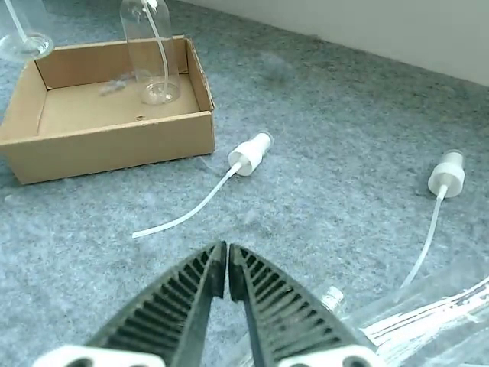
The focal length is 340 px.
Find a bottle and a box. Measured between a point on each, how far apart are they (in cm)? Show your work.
Bottle: pixel (145, 18), depth ≈ 29.3 cm
Box: pixel (58, 122), depth ≈ 32.0 cm
Gap in the image plane ≈ 12.2 cm
Depth gap = 32.0 − 29.3 = 2.7 cm
Straight-line distance = √(gap in the image plane² + depth gap²) = √(12.2² + 2.7²) = 12.5 cm
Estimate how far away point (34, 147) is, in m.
0.242
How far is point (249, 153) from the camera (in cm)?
26.6
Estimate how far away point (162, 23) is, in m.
0.300
